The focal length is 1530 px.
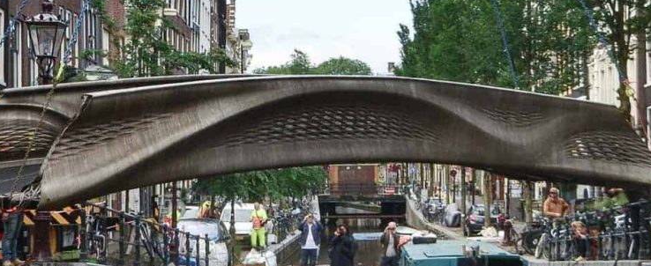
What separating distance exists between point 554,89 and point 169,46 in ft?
48.9

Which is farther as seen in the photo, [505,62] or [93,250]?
[505,62]

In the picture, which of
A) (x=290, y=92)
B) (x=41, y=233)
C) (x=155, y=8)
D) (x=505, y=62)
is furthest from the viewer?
(x=505, y=62)

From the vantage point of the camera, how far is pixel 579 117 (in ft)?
32.2

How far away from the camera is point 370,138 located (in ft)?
30.4

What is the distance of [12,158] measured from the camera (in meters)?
9.96

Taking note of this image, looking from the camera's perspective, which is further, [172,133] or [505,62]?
[505,62]

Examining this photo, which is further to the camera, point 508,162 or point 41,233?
point 41,233

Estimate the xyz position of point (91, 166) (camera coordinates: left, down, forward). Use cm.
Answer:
(135, 19, 883)

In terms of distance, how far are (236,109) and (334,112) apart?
0.59 meters

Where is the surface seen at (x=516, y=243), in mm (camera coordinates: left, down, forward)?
(-5065, 2935, 40779)

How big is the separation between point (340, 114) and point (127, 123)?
1.27 meters

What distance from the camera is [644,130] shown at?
47.6 feet

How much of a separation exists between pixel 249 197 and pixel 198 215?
5.72 ft

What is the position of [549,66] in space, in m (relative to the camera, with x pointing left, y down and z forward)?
(-7.25, -2.16, 49.76)

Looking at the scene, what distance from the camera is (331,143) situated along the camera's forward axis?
30.1ft

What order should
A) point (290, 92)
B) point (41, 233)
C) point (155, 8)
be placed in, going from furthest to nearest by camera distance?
1. point (155, 8)
2. point (41, 233)
3. point (290, 92)

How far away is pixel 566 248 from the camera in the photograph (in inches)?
1103

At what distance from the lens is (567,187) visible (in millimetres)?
12157

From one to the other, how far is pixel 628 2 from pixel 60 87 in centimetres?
2815

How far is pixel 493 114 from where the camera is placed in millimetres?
9610

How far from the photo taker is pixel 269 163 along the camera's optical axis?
912 cm

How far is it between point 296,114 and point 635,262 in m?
12.1
